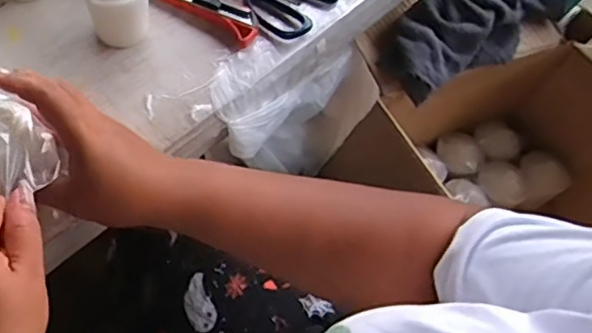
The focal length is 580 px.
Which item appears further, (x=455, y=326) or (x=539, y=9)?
(x=539, y=9)

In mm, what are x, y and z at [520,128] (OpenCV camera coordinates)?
(288, -58, 838)

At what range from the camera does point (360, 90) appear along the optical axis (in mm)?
763

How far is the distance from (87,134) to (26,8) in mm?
240

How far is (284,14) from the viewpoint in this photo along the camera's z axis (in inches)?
21.37

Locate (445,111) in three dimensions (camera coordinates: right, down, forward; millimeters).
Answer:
(187, -76, 800)

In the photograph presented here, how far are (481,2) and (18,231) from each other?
0.557 metres

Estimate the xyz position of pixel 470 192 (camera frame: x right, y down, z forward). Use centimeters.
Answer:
(20.4, 2.5, 77.0)

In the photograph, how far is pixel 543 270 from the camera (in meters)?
0.320

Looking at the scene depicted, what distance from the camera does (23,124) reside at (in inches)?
14.68

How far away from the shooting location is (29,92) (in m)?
0.353

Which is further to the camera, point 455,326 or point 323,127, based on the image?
point 323,127

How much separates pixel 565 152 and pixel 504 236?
0.509 m

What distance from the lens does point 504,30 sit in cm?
70.8

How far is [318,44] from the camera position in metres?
0.548

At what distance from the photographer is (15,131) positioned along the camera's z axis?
0.362 m

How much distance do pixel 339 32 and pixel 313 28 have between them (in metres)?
0.037

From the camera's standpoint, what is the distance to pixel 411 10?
0.676 metres

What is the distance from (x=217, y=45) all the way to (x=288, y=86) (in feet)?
0.255

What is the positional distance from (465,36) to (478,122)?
18.6 centimetres
